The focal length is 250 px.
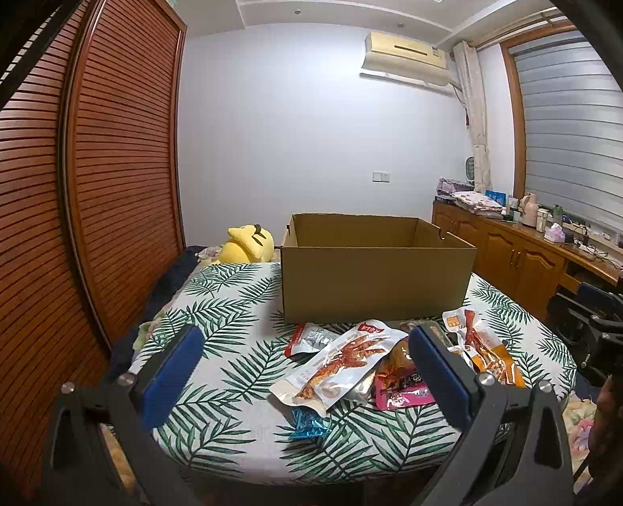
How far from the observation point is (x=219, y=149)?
1919 mm

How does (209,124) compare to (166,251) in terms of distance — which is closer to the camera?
(166,251)

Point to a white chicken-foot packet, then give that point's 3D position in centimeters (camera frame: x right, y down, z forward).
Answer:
[341,364], at (3.3, 12.1, 24.7)

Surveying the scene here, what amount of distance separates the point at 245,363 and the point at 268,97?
2156 millimetres

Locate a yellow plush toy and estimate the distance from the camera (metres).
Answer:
(249,244), 1.051 metres

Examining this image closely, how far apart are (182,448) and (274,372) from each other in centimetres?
14.4

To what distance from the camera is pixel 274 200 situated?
6.981 feet

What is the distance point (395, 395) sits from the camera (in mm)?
222

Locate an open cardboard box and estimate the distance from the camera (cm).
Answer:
(377, 282), 33.6 cm

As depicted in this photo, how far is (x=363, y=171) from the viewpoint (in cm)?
210.3

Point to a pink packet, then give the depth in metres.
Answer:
[401,392], 0.225 metres

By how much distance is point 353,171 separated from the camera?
2095 millimetres

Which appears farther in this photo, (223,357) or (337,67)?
(337,67)

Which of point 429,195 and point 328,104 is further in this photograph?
point 429,195

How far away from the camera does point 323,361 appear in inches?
10.19

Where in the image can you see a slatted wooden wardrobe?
(89, 190)

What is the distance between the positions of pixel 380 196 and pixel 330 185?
486 millimetres

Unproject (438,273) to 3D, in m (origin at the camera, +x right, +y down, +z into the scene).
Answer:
(0.193, 0.030, 0.335)

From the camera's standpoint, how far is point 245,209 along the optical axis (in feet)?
6.997

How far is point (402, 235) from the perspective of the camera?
21.88 inches

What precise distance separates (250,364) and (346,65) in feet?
7.836

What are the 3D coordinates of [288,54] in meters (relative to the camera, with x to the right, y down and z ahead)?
(-0.191, -1.786, 1.667)

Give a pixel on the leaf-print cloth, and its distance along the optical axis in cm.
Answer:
[225, 306], 40.1 cm
